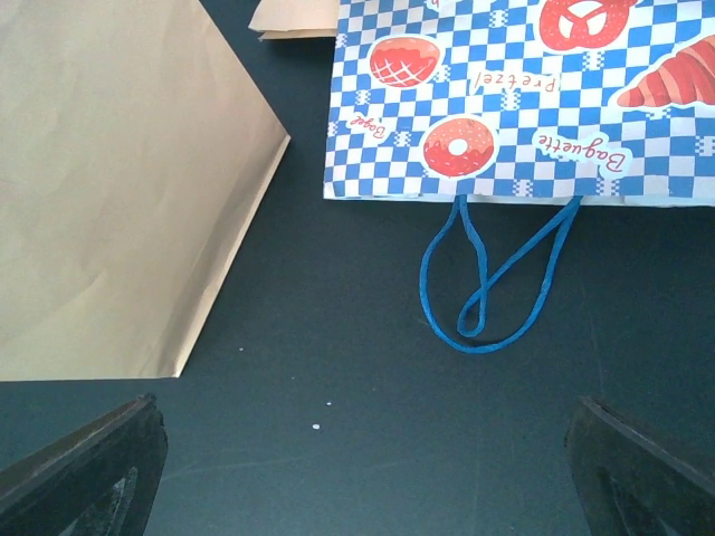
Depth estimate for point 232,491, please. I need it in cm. Approximately 29.6 centimetres
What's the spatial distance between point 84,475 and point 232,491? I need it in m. Approximately 0.260 metres
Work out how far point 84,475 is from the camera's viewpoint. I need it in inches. Approximately 2.7 inches
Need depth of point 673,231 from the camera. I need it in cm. Approximately 26.6 centimetres
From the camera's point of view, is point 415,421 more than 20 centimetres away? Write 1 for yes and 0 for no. 1
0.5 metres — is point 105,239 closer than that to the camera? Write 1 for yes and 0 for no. 1
